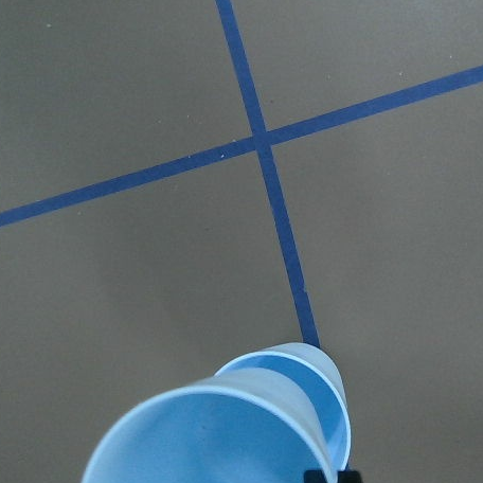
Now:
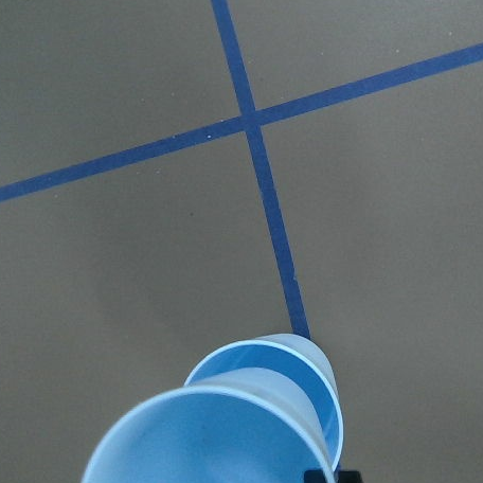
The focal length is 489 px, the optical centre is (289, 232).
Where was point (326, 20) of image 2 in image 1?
[333, 45]
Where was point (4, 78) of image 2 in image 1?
[28, 102]
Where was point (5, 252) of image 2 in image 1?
[31, 266]
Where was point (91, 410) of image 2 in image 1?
[113, 416]
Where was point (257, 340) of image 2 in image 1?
[268, 351]
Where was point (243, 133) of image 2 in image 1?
[254, 153]
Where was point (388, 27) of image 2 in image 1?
[391, 50]
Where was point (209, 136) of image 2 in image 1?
[222, 155]
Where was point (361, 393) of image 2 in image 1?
[369, 399]
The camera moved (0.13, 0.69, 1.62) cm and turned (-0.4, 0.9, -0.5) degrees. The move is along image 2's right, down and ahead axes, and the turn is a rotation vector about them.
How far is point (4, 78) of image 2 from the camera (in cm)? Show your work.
Match in image 1: (28, 102)
Lens distortion: small
With the camera's turn undone = (28, 102) rotated by (0.4, -0.9, 0.5) degrees = (19, 95)
Disparity in y = 95 − 78 = 17 px
Pixels from centre = 95 − 232 = -137 px
Depth = (focal length × move down − pixels from centre × move ahead) / disparity = (489 × 0.69 − (-137) × 1.62) / 17 = (337.41 − (-221.94)) / 17 = 559.35 / 17 = 32.9 cm
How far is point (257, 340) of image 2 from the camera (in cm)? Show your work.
Match in image 1: (268, 351)
Lens distortion: small
With the camera's turn undone = (268, 351) rotated by (0.4, -0.9, 0.5) degrees = (259, 347)
Disparity in y = 347 − 340 = 7 px, too small to triangulate
Depth ≈ 29.5 cm
